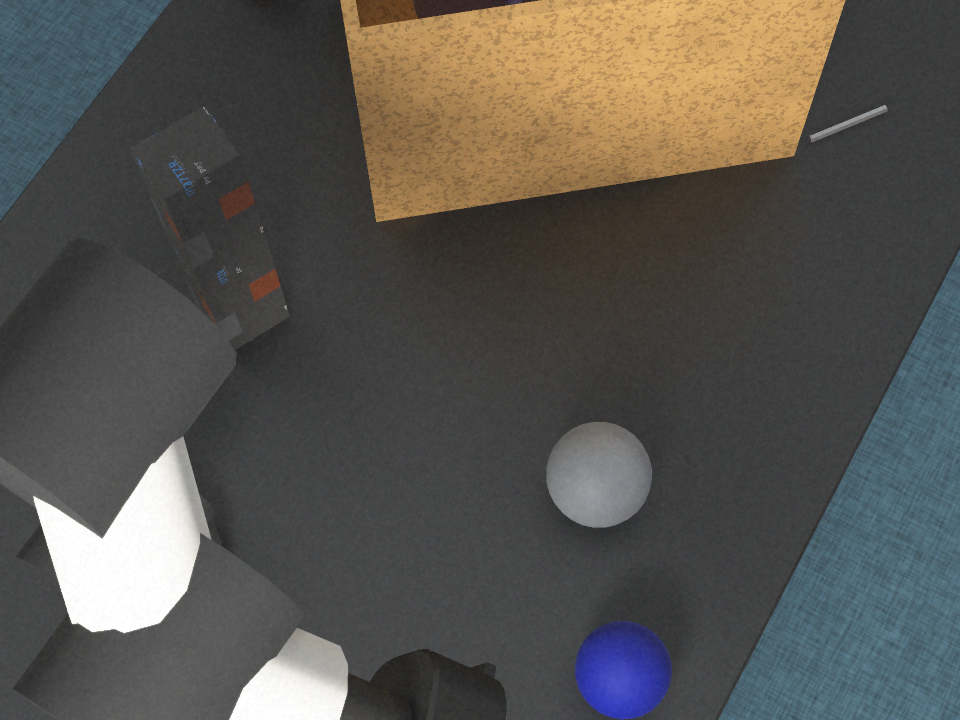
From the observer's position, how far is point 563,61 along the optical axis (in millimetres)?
965

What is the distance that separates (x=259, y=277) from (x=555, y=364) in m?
0.207

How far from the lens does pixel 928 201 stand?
1.112m

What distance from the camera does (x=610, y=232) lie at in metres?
1.106

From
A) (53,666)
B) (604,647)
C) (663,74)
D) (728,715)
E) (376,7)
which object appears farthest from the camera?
(728,715)

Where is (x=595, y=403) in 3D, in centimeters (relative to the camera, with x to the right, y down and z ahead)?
(7.7, 2.9, 105.7)

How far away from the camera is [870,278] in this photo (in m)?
1.089

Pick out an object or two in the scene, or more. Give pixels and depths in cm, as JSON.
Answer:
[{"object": "ball", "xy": [623, 670], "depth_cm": 93.0}]

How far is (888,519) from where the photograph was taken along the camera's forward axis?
1.696 m

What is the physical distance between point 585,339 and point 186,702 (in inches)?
20.83

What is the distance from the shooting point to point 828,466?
103.7 cm

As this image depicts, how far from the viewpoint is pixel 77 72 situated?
193.1cm

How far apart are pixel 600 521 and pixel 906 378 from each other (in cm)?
87.5

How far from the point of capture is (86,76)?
1.928 m

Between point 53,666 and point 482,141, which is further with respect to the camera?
point 482,141

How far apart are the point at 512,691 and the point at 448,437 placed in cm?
17.3

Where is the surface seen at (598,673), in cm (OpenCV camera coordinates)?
(7.0, 18.5, 93.4)

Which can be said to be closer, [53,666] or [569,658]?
[53,666]
